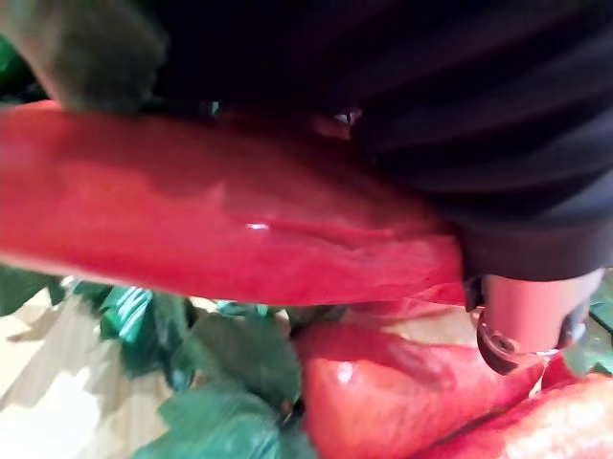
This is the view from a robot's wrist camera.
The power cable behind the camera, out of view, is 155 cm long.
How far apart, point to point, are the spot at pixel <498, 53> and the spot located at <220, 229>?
About 0.077 m
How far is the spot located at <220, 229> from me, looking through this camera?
About 0.078 m
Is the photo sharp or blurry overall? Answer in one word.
Blurry
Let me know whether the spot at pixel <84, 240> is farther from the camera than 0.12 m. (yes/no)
No
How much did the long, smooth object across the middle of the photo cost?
Can't tell from the photo.
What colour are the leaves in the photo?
The leaves are green.
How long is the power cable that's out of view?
155 cm
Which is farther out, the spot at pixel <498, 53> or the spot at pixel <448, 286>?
The spot at pixel <448, 286>
